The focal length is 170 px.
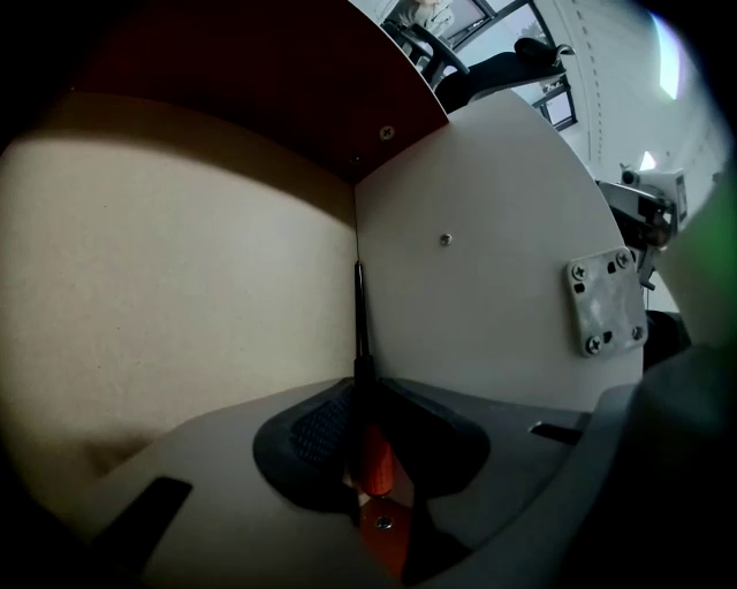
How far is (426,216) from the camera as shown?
0.098m

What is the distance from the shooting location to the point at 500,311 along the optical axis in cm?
6.7

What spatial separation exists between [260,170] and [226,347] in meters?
0.106

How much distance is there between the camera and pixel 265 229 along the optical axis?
0.088 meters

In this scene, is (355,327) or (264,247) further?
(355,327)

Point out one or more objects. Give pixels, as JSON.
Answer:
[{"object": "screwdriver", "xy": [374, 457]}]

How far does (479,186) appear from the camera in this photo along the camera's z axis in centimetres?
7.6

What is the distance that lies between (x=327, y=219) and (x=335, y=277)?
45mm

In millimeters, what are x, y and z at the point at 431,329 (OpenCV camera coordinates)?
(35, 19, 90)

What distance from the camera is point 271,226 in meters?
0.091

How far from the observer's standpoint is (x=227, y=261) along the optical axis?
7.2 centimetres

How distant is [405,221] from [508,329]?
86mm

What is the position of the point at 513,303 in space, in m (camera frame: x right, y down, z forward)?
(0.065, 0.004, 0.064)

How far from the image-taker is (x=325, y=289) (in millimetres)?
112

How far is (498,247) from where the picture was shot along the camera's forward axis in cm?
7.0

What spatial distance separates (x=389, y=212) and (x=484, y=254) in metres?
0.073

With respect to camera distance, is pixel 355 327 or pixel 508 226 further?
pixel 355 327

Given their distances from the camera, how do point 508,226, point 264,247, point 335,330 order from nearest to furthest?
point 508,226 → point 264,247 → point 335,330
